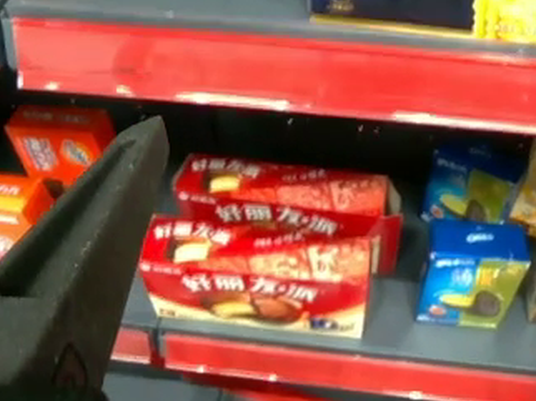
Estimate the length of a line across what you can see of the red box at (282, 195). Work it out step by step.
Real size ≈ 24.6 cm
Opposite edges: (184, 165), (400, 231)
Size in the image = √((400 - 184)² + (231 - 165)²) = 226 px
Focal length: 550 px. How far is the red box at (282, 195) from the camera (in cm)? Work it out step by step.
Distance from the camera = focal length × real size / size in the image = 550 × 24.6 / 226 = 59.9 cm
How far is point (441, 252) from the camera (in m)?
0.501
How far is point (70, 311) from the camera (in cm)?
7.9
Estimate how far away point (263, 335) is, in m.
0.578
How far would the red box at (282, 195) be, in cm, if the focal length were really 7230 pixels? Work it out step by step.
Distance from the camera = focal length × real size / size in the image = 7230 × 24.6 / 226 = 787.0 cm
